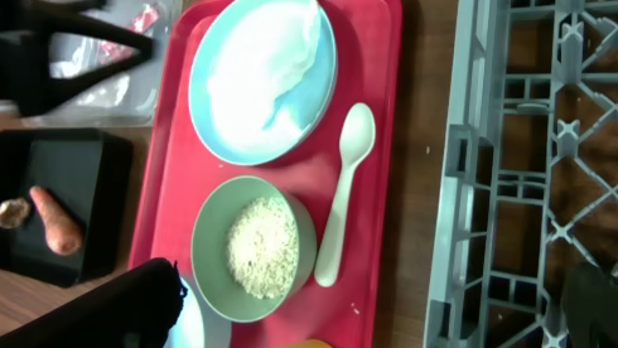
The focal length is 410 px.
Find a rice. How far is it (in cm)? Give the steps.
Location: (262, 236)
Edges: (262, 198), (262, 298)
Apparent size = 298 - 198 = 100 px
Real size ≈ 8.9 cm
Distance from the camera = focal length * real size / apparent size = 410 * 8.9 / 100 = 36.5 cm
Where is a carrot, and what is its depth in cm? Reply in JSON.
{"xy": [63, 232], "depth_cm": 49.3}
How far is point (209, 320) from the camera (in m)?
0.353
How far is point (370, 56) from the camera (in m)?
0.379
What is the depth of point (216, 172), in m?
0.436
